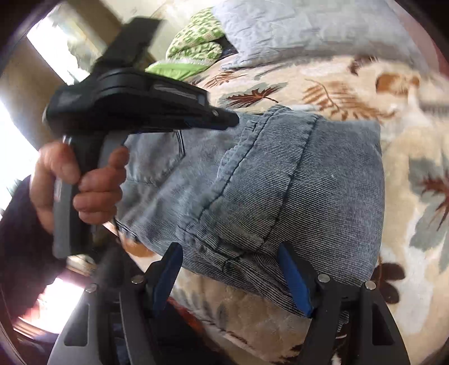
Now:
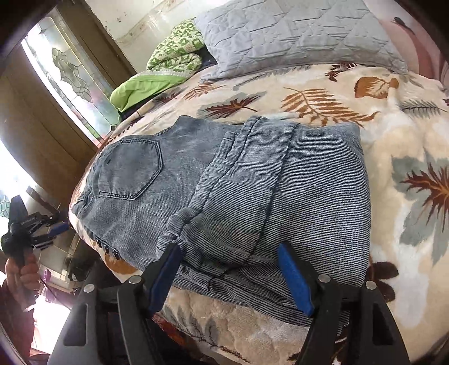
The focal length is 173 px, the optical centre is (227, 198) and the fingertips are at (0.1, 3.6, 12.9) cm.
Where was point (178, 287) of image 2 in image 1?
[194, 272]
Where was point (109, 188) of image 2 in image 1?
[130, 174]
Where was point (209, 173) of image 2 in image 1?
[229, 156]
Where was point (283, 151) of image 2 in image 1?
[304, 139]
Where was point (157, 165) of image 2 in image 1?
[178, 152]
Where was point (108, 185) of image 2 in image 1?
[129, 171]
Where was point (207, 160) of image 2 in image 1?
[227, 148]
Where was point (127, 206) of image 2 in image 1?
[148, 191]
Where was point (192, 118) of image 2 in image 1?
[213, 106]
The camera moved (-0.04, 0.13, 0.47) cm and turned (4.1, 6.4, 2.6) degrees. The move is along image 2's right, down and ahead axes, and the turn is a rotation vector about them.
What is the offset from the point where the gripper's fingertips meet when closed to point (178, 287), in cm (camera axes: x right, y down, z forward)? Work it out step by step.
Match in image 1: (194, 272)
Lens distortion: too large to triangulate
Depth by eye ≈ 13.9 cm
Right of the camera ≈ -4.5 cm
Down from the camera ≈ 8.2 cm
Offset = (right, down, depth) − fingertips = (-4.5, 8.2, 13.9) − (0.1, 3.6, 12.9) = (-4.6, 4.6, 1.0) cm
Would closing now pinch that exact spot? no
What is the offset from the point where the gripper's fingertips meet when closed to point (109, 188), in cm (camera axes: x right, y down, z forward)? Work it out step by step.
Match in image 1: (130, 174)
Lens distortion: too large to triangulate
Depth by eye ≈ 22.8 cm
Right of the camera ≈ -18.8 cm
Down from the camera ≈ -1.5 cm
Offset = (right, down, depth) − fingertips = (-18.8, -1.5, 22.8) − (0.1, 3.6, 12.9) = (-18.9, -5.1, 9.9) cm
Would closing now pinch that exact spot? no
